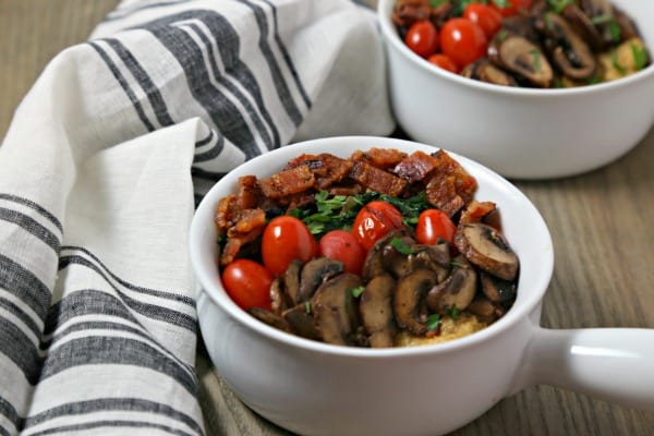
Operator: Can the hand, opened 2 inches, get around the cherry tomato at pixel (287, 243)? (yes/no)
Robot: yes
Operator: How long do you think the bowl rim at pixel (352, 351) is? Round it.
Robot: 5 inches
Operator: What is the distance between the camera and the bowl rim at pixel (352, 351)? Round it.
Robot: 20 inches
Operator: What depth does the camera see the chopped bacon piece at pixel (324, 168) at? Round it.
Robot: 24 inches
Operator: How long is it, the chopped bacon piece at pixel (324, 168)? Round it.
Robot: 1 inch
